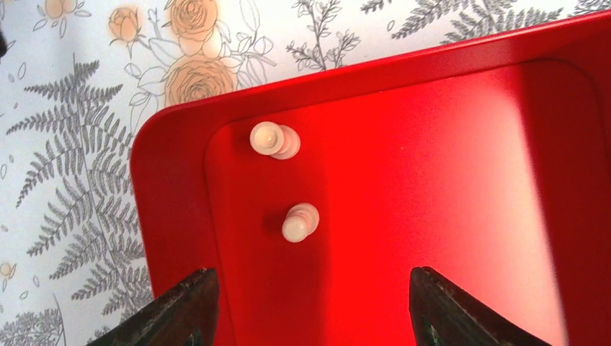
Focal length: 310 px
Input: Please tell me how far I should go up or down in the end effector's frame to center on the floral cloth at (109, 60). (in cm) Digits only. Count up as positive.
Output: 5.5
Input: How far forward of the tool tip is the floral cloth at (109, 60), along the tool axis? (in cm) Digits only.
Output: 10.7
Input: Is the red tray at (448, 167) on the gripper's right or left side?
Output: right
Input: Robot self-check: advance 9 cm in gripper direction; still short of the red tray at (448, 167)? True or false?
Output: False.
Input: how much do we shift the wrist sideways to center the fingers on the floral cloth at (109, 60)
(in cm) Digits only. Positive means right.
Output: -11.2
